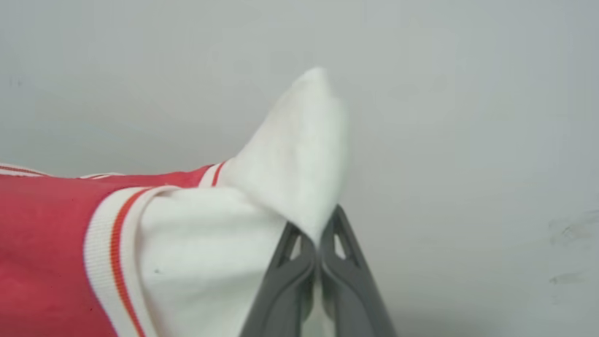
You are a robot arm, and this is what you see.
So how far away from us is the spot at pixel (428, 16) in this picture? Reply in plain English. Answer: Close to 36.4 cm.
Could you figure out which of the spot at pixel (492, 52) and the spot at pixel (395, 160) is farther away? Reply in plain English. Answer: Farther: the spot at pixel (395, 160)
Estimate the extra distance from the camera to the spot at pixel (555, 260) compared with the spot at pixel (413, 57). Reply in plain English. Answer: About 10.0 cm further away.
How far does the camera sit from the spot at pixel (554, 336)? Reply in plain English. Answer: Looks like 55.4 cm.
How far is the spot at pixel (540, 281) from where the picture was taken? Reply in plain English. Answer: 50.3 cm from the camera.
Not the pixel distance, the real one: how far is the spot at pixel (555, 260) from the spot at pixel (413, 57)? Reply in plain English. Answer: About 36.6 cm, straight-line.
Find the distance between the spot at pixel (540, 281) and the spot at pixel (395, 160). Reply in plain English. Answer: Just about 31.0 cm.
